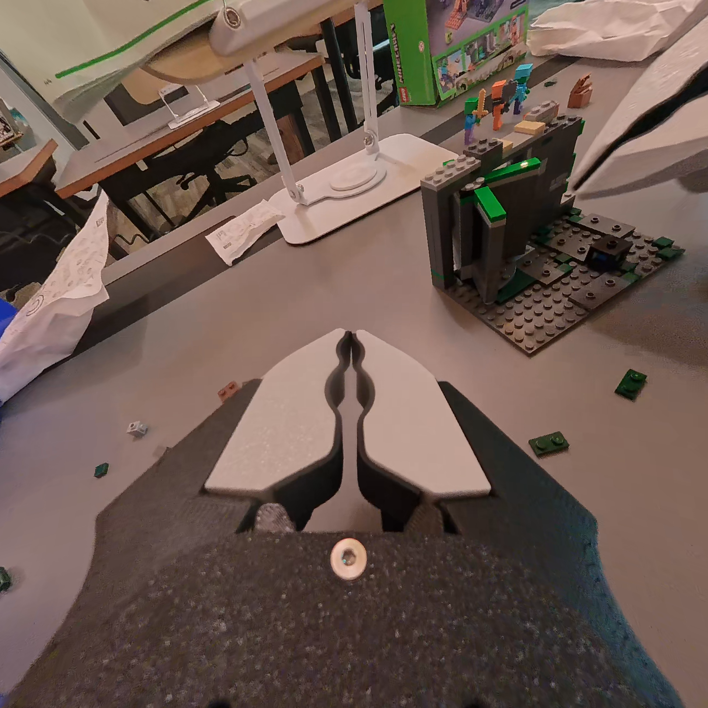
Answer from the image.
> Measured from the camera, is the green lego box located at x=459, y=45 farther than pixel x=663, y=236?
Yes
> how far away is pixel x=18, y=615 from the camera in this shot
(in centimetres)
18.0 centimetres
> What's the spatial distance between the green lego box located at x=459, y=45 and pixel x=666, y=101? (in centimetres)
44.4 centimetres
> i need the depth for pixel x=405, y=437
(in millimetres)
76 millimetres
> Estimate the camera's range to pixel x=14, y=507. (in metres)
0.230 metres
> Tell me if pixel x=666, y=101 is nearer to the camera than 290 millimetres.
Yes
